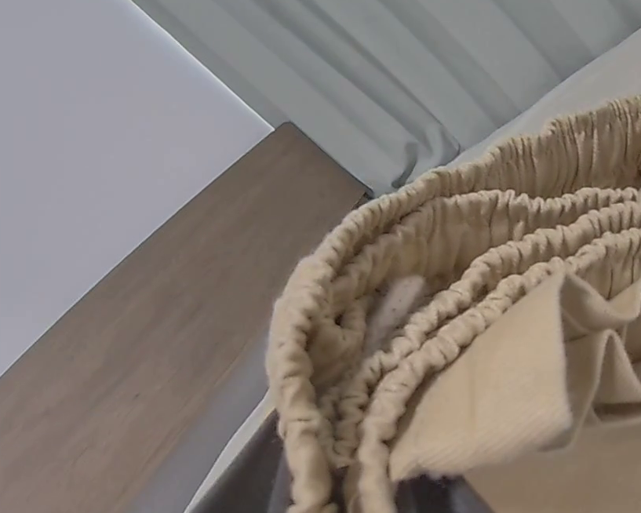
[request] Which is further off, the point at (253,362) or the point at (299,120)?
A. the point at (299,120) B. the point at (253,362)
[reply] A.
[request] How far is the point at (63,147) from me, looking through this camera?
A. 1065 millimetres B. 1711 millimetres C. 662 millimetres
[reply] A.
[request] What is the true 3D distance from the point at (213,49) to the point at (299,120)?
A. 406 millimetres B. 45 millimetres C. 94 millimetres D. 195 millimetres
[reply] A.
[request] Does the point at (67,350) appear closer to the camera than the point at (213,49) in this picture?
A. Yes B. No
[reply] A.
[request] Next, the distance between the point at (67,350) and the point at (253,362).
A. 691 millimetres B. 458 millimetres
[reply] B.
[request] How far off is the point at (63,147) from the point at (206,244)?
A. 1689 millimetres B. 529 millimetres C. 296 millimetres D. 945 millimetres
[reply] B.
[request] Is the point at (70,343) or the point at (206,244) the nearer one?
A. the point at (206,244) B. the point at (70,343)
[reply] B.
